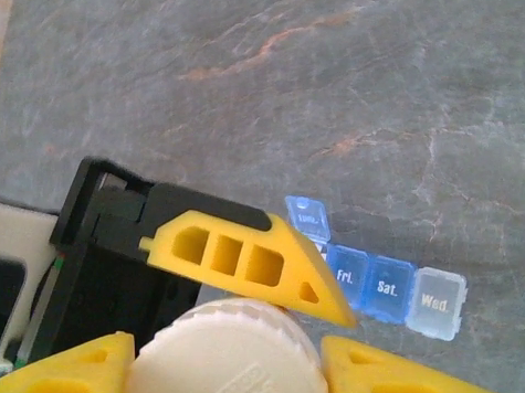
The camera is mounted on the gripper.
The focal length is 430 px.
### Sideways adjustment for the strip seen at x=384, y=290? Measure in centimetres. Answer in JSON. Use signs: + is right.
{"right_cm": 9.6}

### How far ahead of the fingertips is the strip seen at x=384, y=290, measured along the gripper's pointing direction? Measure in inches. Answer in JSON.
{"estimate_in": 6.0}

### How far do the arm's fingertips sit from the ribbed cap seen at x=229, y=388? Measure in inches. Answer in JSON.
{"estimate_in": 0.6}

